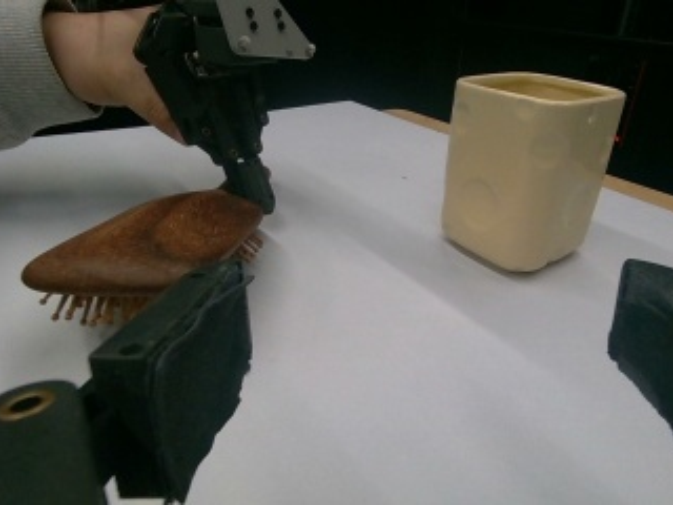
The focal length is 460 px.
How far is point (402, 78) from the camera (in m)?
1.506
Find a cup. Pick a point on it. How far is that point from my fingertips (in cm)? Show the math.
Where the fingertips would meet: pixel (426, 278), depth ≈ 11.2 cm
Cup: pixel (535, 120), depth ≈ 24.0 cm
Forward = object depth − fingertip depth = 24.0 − 11.2 = 12.8 cm
Right of the fingertips ≈ 6.7 cm
Down from the fingertips ≈ -7.5 cm
Distance = √(forward² + right² + down²) = √(12.8² + 6.7² + (-7.5)²) = 16.3 cm
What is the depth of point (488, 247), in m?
0.292
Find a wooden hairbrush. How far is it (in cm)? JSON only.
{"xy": [186, 230], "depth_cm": 24.5}
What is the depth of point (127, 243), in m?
0.229
